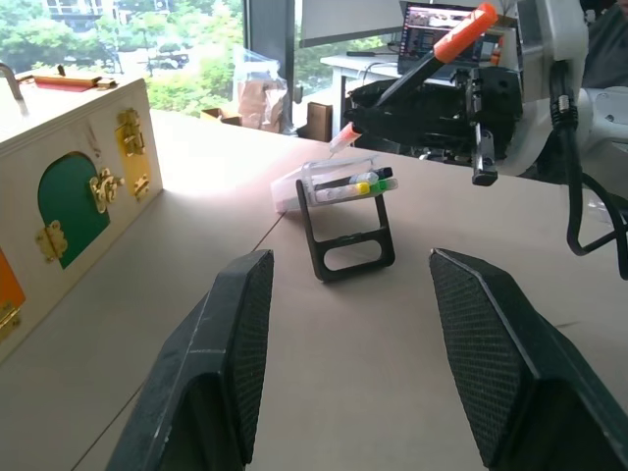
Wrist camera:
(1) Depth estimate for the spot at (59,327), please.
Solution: From the look of it, the spot at (59,327) is 27.8 centimeters from the camera.
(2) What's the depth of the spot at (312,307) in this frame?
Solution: Looking through the camera, the spot at (312,307) is about 30.9 centimeters away.
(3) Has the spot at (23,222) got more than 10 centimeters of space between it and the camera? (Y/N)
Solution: Y
